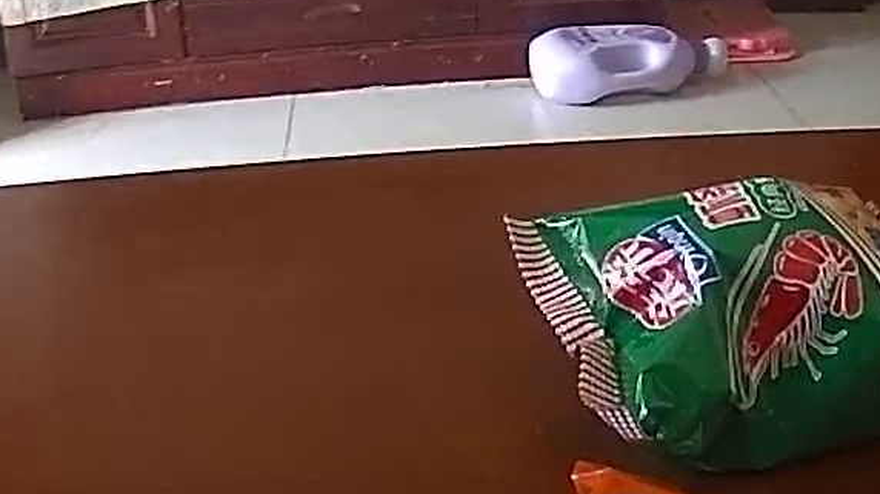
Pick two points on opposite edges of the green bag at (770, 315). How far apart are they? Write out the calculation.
True span ≈ 8.7 cm
Edge pixels: (747, 179), (795, 456)
Span in pixels = √((795 − 747)² + (456 − 179)²) = 281 px
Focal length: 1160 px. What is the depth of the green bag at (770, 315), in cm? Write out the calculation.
Depth = focal length × true span / span in pixels = 1160 × 8.7 / 281 = 35.9 cm
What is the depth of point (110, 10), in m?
1.882
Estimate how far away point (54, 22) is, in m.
1.881
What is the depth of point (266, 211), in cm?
51.5
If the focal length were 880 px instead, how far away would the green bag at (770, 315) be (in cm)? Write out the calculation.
Depth = focal length × true span / span in pixels = 880 × 8.7 / 281 = 27.2 cm
